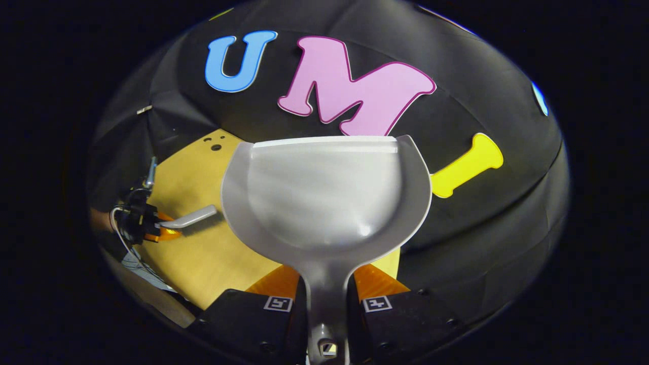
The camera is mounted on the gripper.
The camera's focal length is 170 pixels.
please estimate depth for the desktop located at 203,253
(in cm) 31.6 centimeters.
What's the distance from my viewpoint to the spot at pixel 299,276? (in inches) That's 4.0 inches.
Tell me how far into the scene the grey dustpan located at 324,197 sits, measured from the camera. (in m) I'd estimate 0.166 meters.
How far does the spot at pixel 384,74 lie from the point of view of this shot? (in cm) I'd estimate 26.5 centimeters.
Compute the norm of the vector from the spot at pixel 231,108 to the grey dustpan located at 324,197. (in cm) 59.8 centimeters
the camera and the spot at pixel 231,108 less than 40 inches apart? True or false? true
